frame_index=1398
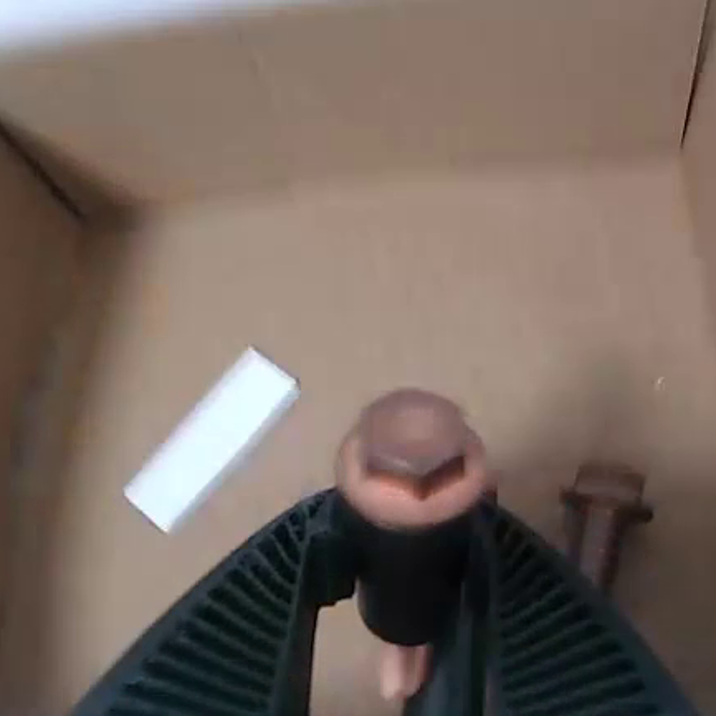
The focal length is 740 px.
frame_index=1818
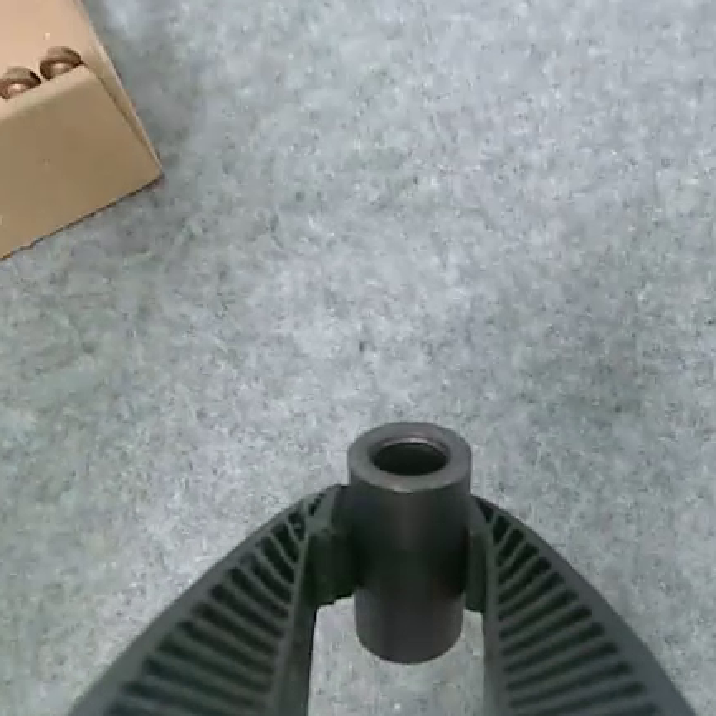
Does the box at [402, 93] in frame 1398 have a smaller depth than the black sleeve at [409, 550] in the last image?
No
